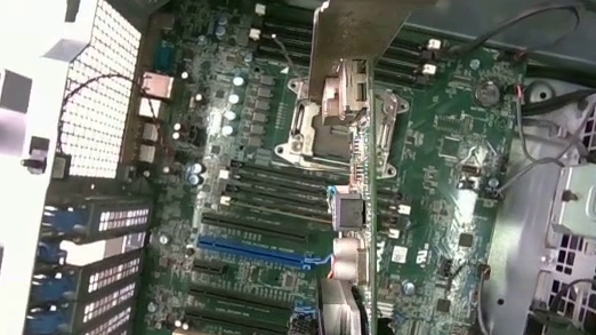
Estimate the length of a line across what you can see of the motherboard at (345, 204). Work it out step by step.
Real size ≈ 30.1 cm
Endpoints: (136, 173), (492, 226)
Size in pixels = √((492 − 136)² + (226 − 173)²) = 360 px
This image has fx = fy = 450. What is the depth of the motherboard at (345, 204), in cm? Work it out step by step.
Depth = focal length × real size / size in pixels = 450 × 30.1 / 360 = 37.6 cm
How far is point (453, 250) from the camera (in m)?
0.382
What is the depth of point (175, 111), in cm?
37.5
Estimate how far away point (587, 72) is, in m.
0.391
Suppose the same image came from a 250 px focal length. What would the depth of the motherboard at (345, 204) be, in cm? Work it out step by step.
Depth = focal length × real size / size in pixels = 250 × 30.1 / 360 = 20.9 cm
